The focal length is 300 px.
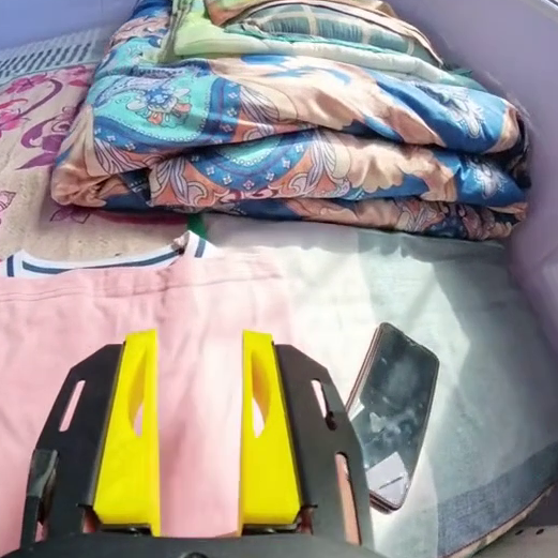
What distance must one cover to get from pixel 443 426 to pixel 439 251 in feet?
0.798

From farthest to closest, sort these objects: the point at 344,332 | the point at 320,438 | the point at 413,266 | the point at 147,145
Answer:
the point at 413,266 > the point at 344,332 > the point at 147,145 > the point at 320,438

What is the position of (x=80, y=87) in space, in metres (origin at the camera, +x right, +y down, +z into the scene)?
(-0.359, -0.410, 0.461)

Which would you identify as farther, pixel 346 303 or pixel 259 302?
pixel 346 303

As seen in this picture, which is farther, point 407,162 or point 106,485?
point 407,162

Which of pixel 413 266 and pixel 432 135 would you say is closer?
pixel 432 135

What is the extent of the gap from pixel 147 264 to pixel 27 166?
0.875 ft

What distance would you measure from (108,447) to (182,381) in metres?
0.159

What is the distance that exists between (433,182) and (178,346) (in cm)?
34.2

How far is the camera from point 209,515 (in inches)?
6.13

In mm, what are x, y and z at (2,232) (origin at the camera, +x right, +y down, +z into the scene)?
(-310, -71, 251)

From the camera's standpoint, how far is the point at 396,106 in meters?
0.300

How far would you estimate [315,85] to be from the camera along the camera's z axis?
10.67 inches

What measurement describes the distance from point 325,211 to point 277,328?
155mm

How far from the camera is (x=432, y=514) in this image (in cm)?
20.4

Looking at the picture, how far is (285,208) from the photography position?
0.335m

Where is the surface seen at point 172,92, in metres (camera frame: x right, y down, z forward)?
(-0.092, -0.189, 0.262)

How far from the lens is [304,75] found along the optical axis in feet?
0.915

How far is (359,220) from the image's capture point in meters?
0.369

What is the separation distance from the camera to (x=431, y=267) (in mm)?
399

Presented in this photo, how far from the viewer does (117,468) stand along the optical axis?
2.11 inches

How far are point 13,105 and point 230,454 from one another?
0.726 meters

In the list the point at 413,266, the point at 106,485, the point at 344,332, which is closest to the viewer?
the point at 106,485
